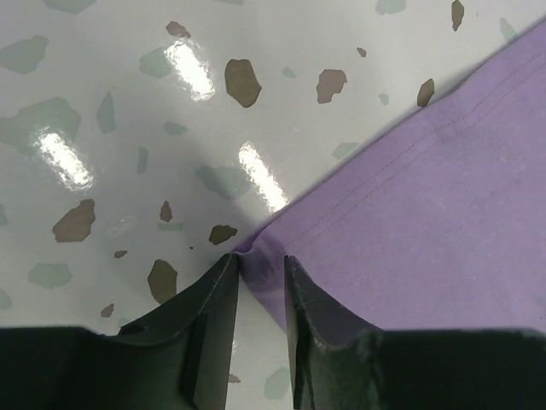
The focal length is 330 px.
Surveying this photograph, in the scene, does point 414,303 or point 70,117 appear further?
point 414,303

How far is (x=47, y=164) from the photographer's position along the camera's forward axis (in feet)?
0.404

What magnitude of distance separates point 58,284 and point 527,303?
0.264 m

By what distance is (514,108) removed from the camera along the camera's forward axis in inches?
6.87

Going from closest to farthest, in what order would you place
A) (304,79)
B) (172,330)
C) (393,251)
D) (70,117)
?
(172,330) < (70,117) < (304,79) < (393,251)

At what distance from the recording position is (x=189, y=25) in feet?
0.413

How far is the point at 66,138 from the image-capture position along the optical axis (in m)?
0.123

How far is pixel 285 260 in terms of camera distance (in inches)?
5.52

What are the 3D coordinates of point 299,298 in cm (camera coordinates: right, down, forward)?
(0.6, 2.6, 9.4)

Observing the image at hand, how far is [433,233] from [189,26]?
15.3 centimetres

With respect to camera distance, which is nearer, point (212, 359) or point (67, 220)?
point (212, 359)

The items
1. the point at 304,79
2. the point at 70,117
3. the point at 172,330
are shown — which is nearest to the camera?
the point at 172,330

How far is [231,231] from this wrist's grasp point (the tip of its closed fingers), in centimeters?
1.9

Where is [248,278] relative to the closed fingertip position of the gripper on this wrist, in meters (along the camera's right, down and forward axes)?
(-0.006, 0.008, 0.005)

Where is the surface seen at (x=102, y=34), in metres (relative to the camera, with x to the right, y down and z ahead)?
(-0.064, -0.063, 0.119)

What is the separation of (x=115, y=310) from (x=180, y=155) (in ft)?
0.238

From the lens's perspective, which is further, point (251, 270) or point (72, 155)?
point (251, 270)

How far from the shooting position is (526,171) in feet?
0.615

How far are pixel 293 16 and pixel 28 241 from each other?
5.42 inches

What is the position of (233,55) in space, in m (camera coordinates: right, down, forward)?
(-0.018, -0.061, 0.132)

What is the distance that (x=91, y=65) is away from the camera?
0.120m

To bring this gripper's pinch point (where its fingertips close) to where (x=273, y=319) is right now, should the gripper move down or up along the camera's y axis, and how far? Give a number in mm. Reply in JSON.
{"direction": "down", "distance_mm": 30}

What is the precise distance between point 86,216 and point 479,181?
192mm

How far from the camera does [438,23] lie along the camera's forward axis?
0.153 meters

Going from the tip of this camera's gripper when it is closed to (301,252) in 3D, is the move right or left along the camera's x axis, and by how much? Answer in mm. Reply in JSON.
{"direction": "right", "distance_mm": 19}

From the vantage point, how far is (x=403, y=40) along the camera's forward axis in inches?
5.92

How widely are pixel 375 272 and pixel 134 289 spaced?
4.62 inches
